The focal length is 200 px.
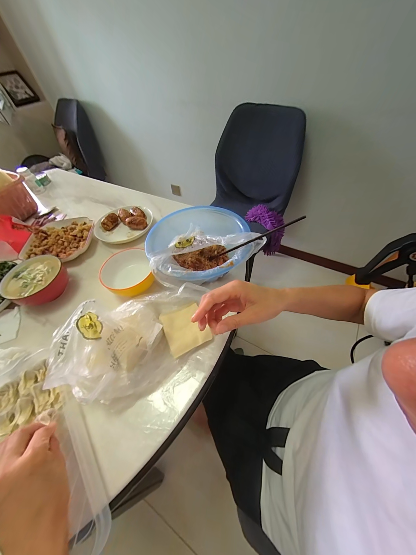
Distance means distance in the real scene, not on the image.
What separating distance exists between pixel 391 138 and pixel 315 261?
2.404ft

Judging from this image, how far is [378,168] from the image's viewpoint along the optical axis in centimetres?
102.0

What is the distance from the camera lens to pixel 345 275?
4.188 ft

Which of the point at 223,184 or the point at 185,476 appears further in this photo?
the point at 223,184

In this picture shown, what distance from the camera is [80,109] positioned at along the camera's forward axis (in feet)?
4.672

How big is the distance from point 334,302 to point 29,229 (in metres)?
0.893

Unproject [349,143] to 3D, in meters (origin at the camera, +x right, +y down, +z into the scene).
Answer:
(0.664, -0.631, 0.920)

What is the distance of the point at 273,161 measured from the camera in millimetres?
1018

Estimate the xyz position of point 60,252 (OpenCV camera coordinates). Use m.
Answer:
(-0.404, -0.068, 0.534)

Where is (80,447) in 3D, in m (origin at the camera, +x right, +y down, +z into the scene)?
(-0.188, 0.251, 0.288)

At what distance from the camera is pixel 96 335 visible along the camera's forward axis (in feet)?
1.001

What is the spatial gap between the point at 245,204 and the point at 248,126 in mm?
489

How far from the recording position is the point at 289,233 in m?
1.438

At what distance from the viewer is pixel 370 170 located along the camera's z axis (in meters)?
1.030

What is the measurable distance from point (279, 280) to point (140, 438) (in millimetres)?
1313

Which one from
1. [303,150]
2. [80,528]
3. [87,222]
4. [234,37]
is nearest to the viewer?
[80,528]

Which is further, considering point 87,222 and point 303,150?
point 303,150

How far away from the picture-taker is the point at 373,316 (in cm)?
31.7

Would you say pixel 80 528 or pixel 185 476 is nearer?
pixel 80 528

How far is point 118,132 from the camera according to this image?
157.1 centimetres

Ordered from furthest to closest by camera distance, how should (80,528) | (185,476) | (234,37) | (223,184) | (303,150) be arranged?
(223,184)
(303,150)
(185,476)
(234,37)
(80,528)

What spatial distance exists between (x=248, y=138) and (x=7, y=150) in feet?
6.740

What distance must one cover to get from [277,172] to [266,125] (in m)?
0.325
